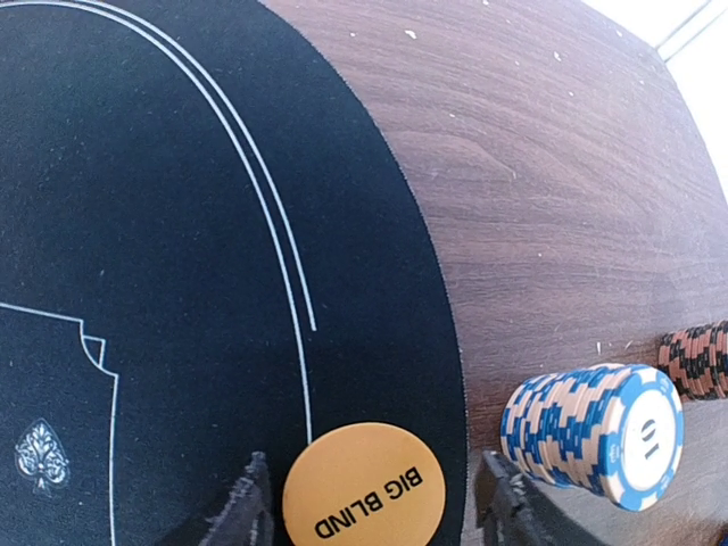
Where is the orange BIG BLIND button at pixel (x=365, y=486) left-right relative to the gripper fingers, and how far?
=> Left: 0.003 m.
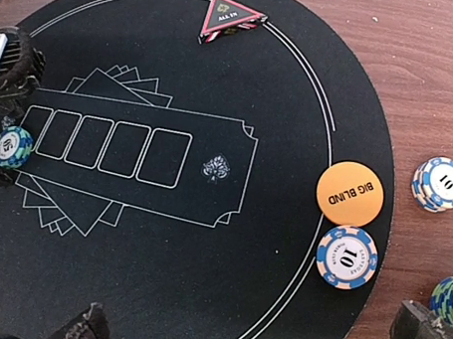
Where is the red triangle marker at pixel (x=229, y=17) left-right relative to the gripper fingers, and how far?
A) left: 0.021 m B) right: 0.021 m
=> A
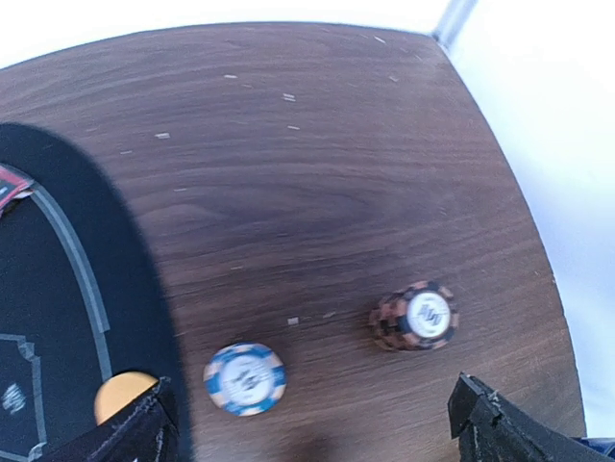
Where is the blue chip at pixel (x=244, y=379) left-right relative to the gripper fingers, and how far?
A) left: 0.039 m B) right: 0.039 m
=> A
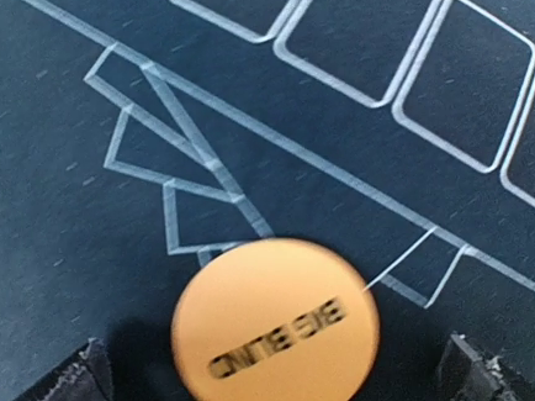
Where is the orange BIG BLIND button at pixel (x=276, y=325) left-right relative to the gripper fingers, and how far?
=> Left: 0.001 m.
